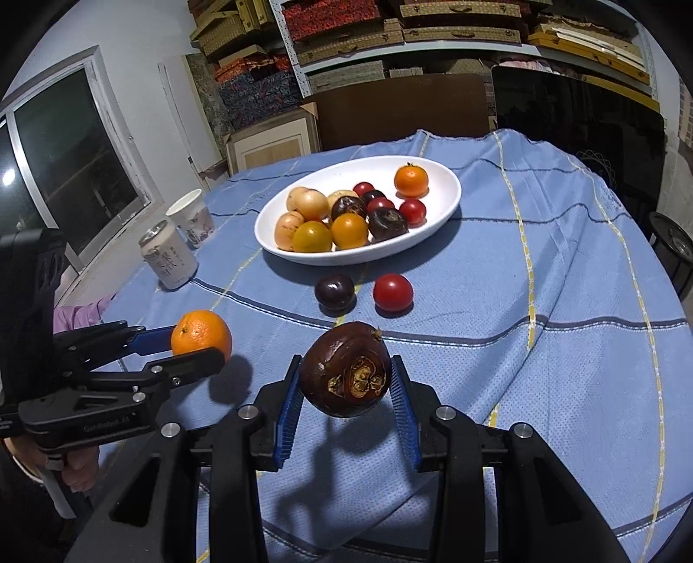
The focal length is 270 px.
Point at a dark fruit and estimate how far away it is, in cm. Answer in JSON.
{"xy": [345, 375], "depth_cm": 10.1}
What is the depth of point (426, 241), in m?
0.266
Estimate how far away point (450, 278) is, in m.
0.224
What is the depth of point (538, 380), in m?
0.138
